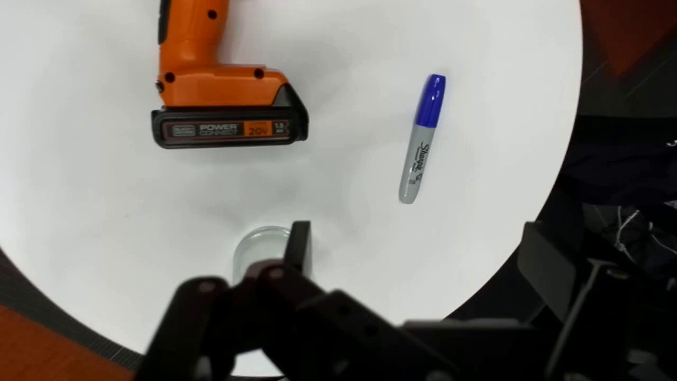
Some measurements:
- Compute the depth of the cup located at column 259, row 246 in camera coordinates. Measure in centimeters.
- The camera is 38.8 cm from the cup located at column 259, row 246.
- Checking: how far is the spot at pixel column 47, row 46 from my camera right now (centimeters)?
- 29.7 cm.
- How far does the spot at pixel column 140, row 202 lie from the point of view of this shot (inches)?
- 14.2 in.
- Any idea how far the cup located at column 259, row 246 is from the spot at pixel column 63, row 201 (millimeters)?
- 176 mm or so.
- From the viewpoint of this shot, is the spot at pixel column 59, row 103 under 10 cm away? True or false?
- false
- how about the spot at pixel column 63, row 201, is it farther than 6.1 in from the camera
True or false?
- true
